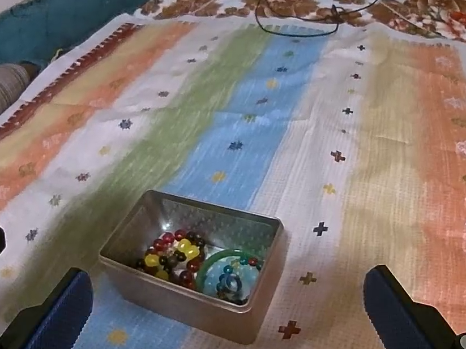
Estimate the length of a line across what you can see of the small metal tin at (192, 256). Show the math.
Actual span ≈ 11.0 cm
Edges: (170, 317), (212, 204)
Span in pixels = √((212 − 170)² + (317 − 204)²) = 121 px
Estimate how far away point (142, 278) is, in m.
0.265
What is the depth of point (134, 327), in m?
0.291
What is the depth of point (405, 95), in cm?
51.2
